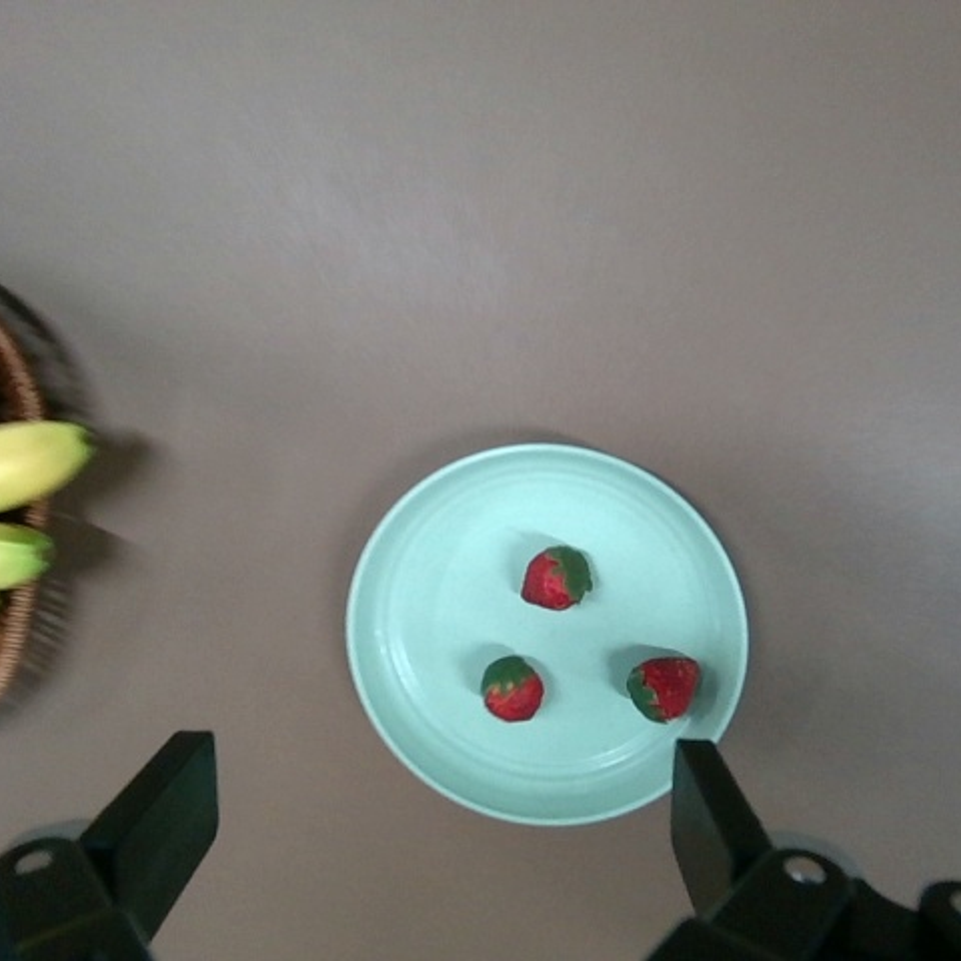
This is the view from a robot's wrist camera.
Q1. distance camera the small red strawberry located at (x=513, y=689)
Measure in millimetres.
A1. about 390 mm

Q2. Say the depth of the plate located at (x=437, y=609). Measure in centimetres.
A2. about 41.1 cm

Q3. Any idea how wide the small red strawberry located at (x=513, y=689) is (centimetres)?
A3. about 3.0 cm

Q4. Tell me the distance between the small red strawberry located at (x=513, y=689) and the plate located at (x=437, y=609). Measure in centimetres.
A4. about 5.8 cm

